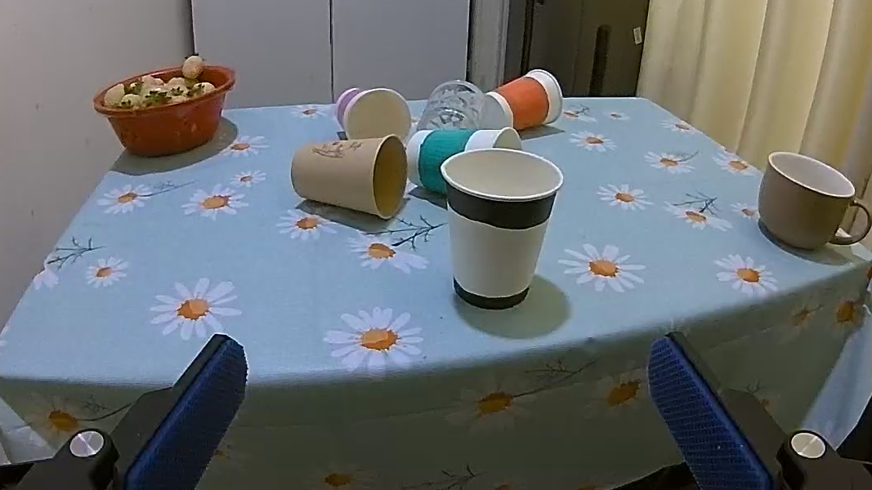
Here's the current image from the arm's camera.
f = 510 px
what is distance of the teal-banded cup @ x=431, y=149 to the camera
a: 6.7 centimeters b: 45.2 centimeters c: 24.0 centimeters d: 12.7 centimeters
b: 45.2 centimeters
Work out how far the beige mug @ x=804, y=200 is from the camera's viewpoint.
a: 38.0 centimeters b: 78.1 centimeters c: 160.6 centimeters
a: 38.0 centimeters
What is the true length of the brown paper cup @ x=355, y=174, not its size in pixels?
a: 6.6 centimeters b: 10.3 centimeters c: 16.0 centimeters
b: 10.3 centimeters
